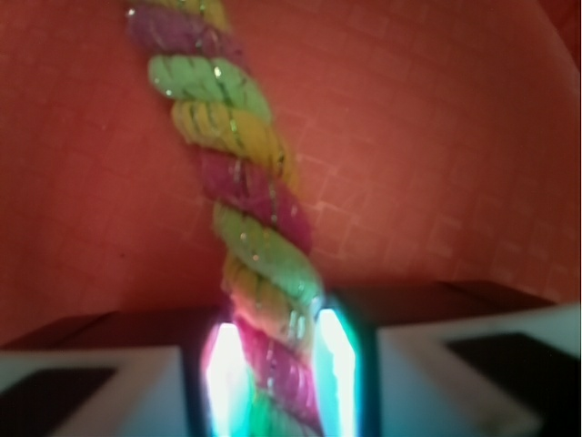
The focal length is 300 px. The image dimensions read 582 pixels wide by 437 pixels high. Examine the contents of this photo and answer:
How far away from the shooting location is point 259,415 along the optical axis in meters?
0.06

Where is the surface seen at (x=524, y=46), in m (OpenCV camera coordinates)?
(0.064, -0.045, 0.069)

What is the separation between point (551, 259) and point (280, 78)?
8.0 cm

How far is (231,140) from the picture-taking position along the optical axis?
6.2cm

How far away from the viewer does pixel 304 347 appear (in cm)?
6.3

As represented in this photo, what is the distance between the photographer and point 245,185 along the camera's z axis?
6.3 cm

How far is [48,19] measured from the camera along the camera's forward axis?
6.9cm

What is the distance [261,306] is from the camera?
0.201 ft

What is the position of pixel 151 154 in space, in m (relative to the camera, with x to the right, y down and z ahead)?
(-0.029, -0.016, 0.069)

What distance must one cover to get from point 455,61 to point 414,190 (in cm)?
3.4

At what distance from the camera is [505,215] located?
0.07 metres

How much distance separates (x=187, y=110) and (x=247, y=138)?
0.047 feet

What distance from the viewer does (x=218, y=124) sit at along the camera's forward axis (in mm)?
61

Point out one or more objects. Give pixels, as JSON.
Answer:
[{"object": "rope", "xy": [241, 182]}]

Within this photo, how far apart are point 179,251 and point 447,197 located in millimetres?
64
